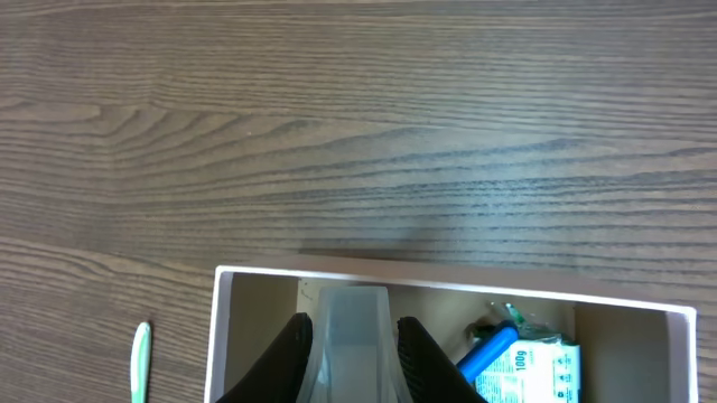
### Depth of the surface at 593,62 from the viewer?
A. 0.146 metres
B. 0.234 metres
B. 0.234 metres

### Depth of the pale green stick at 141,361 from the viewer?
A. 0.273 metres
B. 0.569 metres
A. 0.273 metres

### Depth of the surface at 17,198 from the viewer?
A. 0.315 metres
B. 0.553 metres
A. 0.315 metres

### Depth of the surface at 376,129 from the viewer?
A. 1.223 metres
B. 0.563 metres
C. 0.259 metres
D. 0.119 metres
C. 0.259 metres

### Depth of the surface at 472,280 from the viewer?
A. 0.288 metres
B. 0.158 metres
B. 0.158 metres

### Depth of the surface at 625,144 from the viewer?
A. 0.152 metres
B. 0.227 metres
B. 0.227 metres

